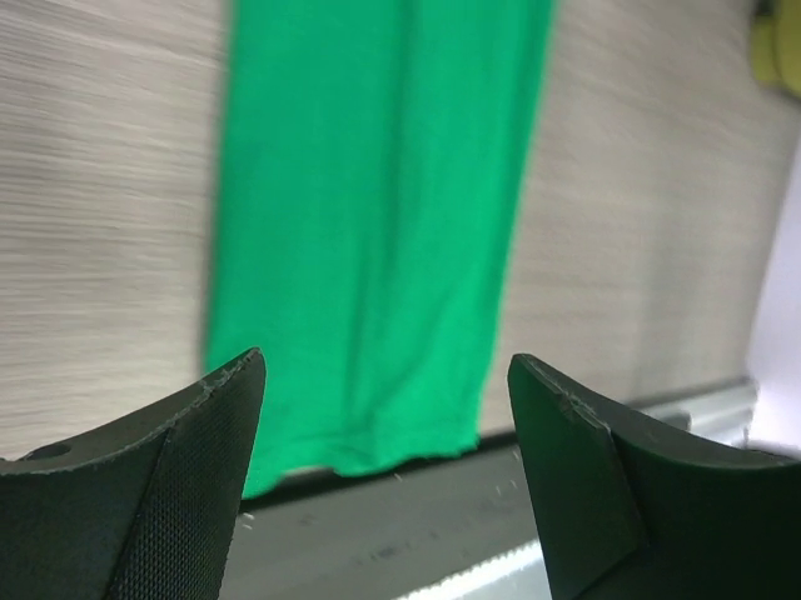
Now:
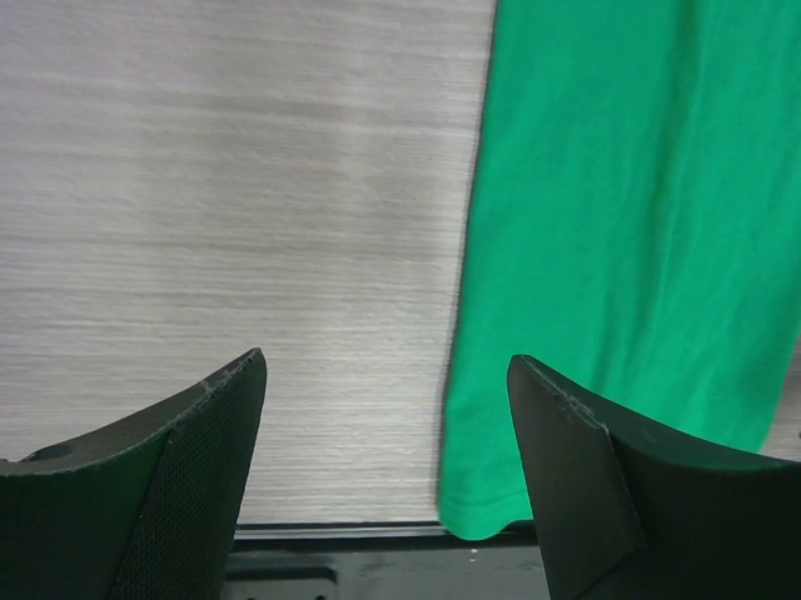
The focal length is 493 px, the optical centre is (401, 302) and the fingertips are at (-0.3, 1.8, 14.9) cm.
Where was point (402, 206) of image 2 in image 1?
[139, 134]
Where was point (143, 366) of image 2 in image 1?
out of view
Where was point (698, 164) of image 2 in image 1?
[426, 121]
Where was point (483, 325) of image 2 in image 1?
[241, 268]
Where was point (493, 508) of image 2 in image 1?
[266, 459]
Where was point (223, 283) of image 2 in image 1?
out of view
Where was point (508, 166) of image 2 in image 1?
[257, 103]
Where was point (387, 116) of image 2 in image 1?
[110, 26]
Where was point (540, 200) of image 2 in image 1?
[291, 141]
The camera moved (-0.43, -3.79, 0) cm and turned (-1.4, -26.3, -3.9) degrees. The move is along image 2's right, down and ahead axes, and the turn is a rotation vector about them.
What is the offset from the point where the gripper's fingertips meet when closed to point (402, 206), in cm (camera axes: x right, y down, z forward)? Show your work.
Same point in image 1: (139, 134)
Lens distortion: small
Corrected for the turn = (139, 134) rotated by (1.4, 26.3, 3.9) degrees = (396, 132)
Parallax in y = 132 - 206 = -74 px
Pixels from centre = 132 - 302 = -170 px
Depth = (focal length × move down - pixels from centre × move ahead) / parallax = (493 × (-3.79) - (-170) × 0) / (-74) = (-1868.47 - 0) / (-74) = -1868.47 / (-74) = 25.2 cm
Right of the camera = (x - centre x) × depth / focal length = (402 - 401) × 25.2 / 493 = 0.1 cm
Down from the camera = (y - centre y) × depth / focal length = (206 - 302) × 25.2 / 493 = -4.9 cm
From the fingertips = (right, down, depth) - fingertips = (0.1, -4.9, 25.2) - (-0.3, 1.8, 14.9) = (0.4, -6.7, 10.3) cm
Is that point where the fingertips would close? no
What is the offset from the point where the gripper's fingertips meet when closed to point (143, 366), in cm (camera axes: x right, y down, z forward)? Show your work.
Same point in image 1: out of view, so can't triangulate
Depth by eye ≈ 25.1 cm
Right of the camera ≈ -13.3 cm
Down from the camera ≈ 3.3 cm
From the fingertips = (right, down, depth) - fingertips = (-13.3, 3.3, 25.1) - (-0.3, 1.8, 14.9) = (-13.0, 1.5, 10.2) cm
Is that point where the fingertips would close? no
